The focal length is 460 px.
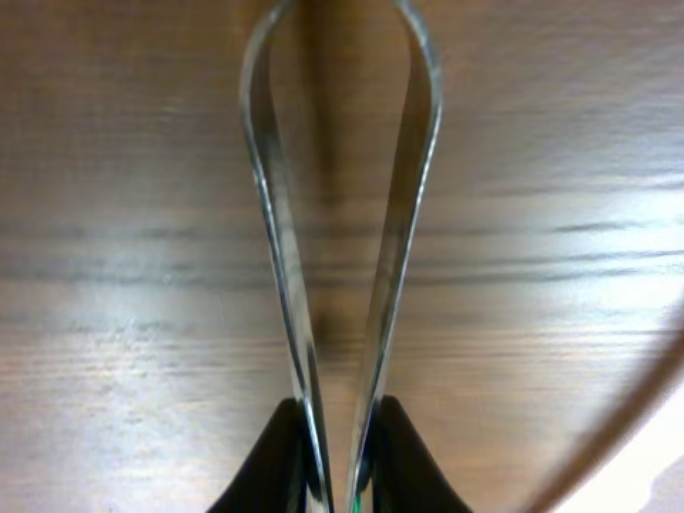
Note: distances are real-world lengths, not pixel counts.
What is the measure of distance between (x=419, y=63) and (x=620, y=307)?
0.223 ft

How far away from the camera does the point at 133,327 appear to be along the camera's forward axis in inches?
3.79

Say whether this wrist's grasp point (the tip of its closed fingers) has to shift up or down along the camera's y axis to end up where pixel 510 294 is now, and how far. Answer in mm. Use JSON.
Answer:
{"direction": "up", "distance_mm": 26}

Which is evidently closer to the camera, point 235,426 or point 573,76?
point 573,76

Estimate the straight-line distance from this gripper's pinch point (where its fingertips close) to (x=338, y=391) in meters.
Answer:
0.014

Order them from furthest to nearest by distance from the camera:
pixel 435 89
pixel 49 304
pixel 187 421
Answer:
pixel 187 421 > pixel 49 304 > pixel 435 89

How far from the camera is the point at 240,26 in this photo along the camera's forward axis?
0.065 metres

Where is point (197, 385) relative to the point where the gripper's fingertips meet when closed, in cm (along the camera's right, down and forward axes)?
(-3.3, -0.4, 1.2)

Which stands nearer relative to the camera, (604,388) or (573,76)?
(573,76)

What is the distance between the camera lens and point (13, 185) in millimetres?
78

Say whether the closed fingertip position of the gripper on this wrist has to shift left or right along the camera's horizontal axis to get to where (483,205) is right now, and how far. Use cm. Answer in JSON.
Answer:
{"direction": "right", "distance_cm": 2.6}

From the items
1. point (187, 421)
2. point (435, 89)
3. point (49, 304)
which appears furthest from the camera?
point (187, 421)

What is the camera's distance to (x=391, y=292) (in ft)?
0.305

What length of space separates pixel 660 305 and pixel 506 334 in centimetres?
3.3

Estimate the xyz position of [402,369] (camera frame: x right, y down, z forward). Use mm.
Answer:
(14, 26, 106)

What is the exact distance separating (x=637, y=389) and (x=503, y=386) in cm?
3.4

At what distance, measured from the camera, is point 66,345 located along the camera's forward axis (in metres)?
0.099

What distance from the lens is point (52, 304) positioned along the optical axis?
92 millimetres

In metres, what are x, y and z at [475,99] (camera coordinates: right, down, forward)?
(0.021, -0.024, 0.072)

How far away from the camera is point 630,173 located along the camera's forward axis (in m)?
0.079

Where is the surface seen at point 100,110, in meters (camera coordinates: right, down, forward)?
(-0.037, -0.023, 0.071)

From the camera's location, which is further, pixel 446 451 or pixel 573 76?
pixel 446 451

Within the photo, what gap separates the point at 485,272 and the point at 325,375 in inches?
1.68

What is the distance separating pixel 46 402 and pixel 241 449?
4.8 centimetres

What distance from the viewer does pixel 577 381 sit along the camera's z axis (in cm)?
11.0

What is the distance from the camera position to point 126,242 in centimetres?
8.4
